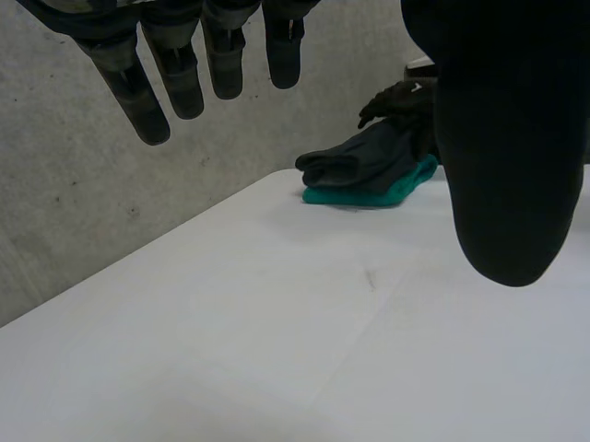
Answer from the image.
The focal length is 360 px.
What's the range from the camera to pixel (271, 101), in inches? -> 39.6 inches.
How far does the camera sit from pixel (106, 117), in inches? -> 26.4 inches.
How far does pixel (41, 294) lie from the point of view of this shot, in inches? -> 24.3 inches.
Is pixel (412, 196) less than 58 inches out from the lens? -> Yes.
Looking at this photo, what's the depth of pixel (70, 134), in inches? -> 24.7 inches.
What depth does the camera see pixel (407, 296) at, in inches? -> 16.0 inches.
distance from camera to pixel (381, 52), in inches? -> 57.4 inches.
